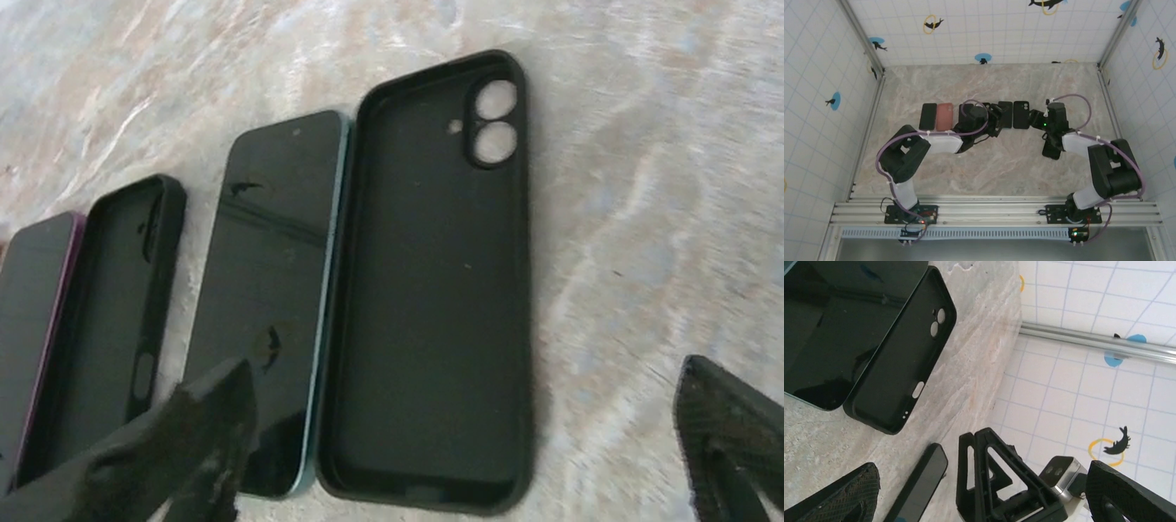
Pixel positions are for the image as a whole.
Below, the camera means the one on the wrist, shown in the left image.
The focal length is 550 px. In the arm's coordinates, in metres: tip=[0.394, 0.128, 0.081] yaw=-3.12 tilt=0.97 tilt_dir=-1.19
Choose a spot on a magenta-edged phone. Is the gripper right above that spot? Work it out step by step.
Magenta-edged phone: pixel (28, 329)
Going straight down, the gripper lands at: (586, 407)
Offset right in the picture ~ -0.289 m
Offset up in the picture ~ 0.043 m
Picture right, in the arm's axes = (cos(yaw), sin(yaw)) = (cos(-3.12), sin(-3.12)) = (-1.000, -0.022)
Picture up, in the arm's axes = (-sin(yaw), cos(yaw)) = (0.022, -1.000)
Move = offset right * picture right + offset up * picture up = -0.289 * (-1.000, -0.022) + 0.043 * (0.022, -1.000) = (0.290, -0.037) m
Goal = tip + move = (0.394, 0.128) + (0.290, -0.037) = (0.684, 0.091) m
Distance to move = sqrt(0.290**2 + (-0.037)**2) = 0.292 m
Lined up (within 0.02 m)? 0.292 >= 0.02, so no
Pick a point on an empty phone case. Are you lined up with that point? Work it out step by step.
Empty phone case: pixel (426, 286)
Going straight down, the gripper lands at: (586, 407)
Offset right in the picture ~ -0.051 m
Offset up in the picture ~ 0.040 m
Picture right, in the arm's axes = (cos(yaw), sin(yaw)) = (cos(-3.12), sin(-3.12)) = (-1.000, -0.022)
Picture up, in the arm's axes = (-sin(yaw), cos(yaw)) = (0.022, -1.000)
Move = offset right * picture right + offset up * picture up = -0.051 * (-1.000, -0.022) + 0.040 * (0.022, -1.000) = (0.052, -0.039) m
Goal = tip + move = (0.394, 0.128) + (0.052, -0.039) = (0.446, 0.089) m
Distance to move = sqrt(0.052**2 + (-0.039)**2) = 0.065 m
Lined up (within 0.02 m)? 0.065 >= 0.02, so no
